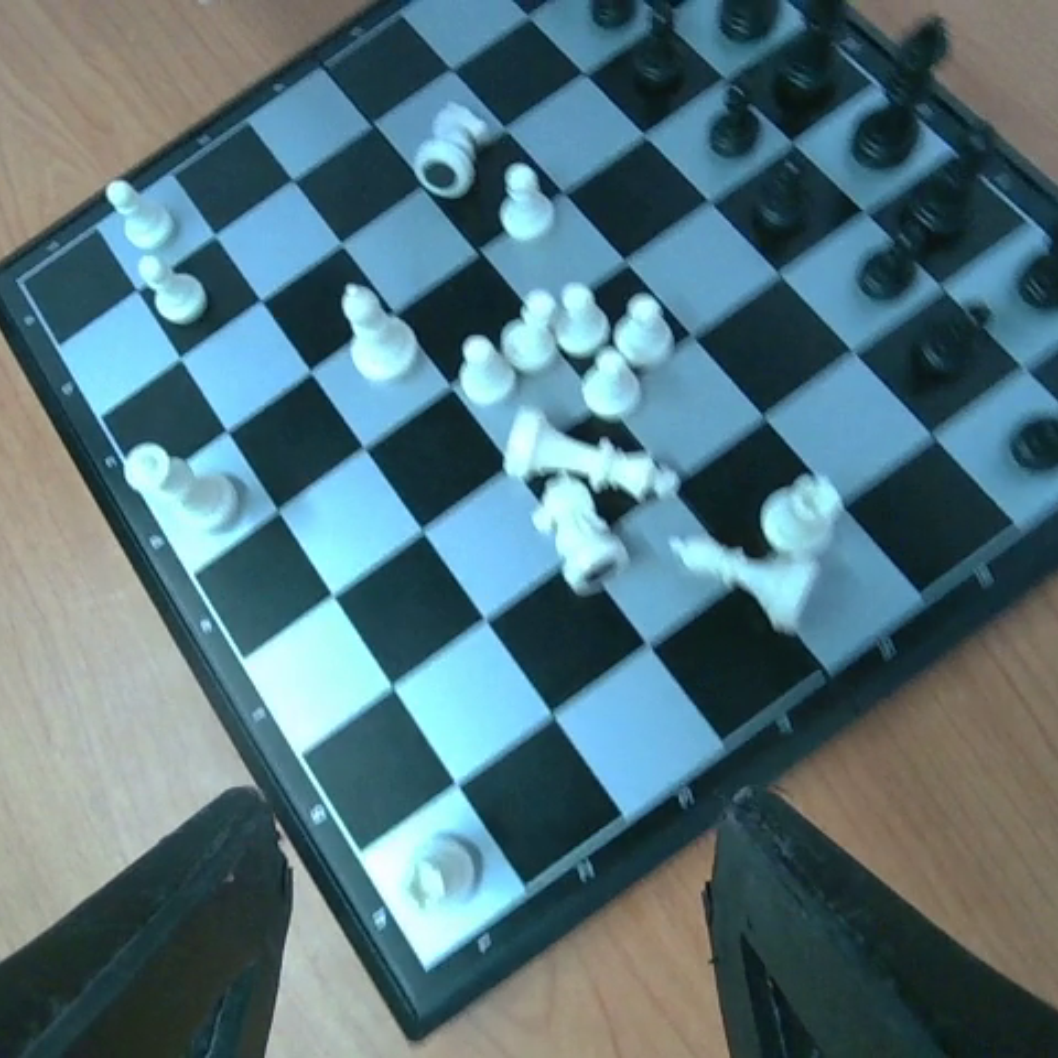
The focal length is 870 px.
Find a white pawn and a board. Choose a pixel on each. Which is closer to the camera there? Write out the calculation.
White pawn: pixel (179, 292), depth ~ 27.0 cm
Board: pixel (404, 671), depth ~ 23.9 cm
Compare the depths: 23.9 < 27.0
Closer to the camera: board
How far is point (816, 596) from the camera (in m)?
0.227
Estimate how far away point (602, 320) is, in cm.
24.8
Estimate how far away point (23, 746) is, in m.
0.268
